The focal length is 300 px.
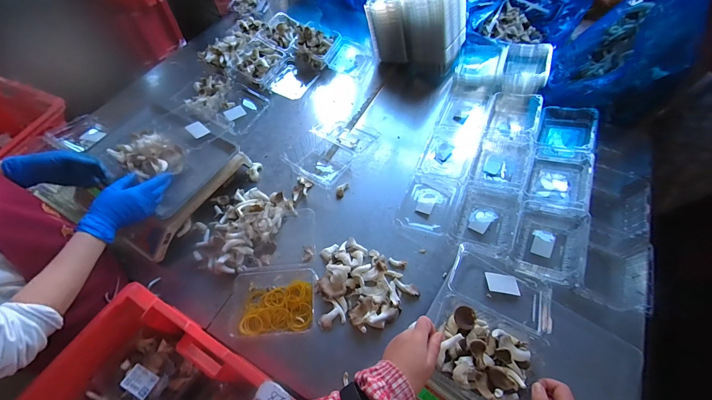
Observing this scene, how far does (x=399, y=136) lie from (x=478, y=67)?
374 millimetres

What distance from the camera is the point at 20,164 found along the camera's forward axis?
0.59 metres

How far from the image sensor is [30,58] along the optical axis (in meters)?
1.61

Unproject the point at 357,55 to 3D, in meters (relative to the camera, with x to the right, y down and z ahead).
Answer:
(0.004, -0.527, 1.101)

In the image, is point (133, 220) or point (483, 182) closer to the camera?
point (133, 220)

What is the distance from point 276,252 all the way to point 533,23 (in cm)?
120.1

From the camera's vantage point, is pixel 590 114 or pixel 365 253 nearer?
pixel 365 253

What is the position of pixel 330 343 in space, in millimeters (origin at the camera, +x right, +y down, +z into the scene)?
(-54, 298, 624)

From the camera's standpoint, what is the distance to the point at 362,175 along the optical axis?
845mm

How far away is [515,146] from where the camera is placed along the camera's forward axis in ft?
2.73

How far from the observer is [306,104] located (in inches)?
39.48

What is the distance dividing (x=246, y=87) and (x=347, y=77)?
343 millimetres

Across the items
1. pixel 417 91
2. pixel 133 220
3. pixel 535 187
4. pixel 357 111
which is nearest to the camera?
pixel 133 220

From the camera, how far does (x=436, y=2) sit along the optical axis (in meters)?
0.82

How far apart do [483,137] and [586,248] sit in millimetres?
378

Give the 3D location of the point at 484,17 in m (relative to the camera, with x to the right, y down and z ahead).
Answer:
(0.470, -0.666, 1.099)

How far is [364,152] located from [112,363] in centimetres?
75.1

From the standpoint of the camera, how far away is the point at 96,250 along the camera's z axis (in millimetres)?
545

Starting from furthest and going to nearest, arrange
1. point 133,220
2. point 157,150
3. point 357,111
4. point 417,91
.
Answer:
point 417,91, point 357,111, point 157,150, point 133,220

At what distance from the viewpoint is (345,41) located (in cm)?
111.5

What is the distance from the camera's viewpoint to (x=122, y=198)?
579 millimetres

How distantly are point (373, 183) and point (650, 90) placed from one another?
75.2cm

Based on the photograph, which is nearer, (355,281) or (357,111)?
(355,281)
